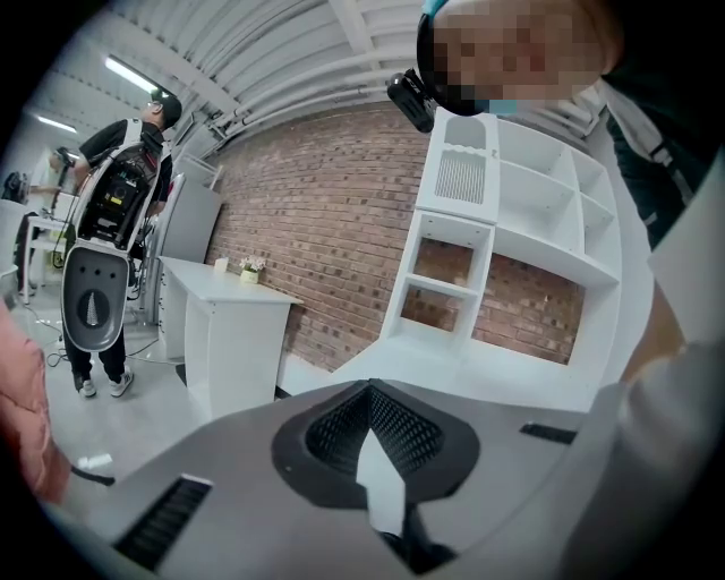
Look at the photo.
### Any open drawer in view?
no

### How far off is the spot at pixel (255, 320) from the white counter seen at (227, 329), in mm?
150 millimeters

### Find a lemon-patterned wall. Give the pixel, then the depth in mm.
This image doesn't seem to have a lemon-patterned wall in it.

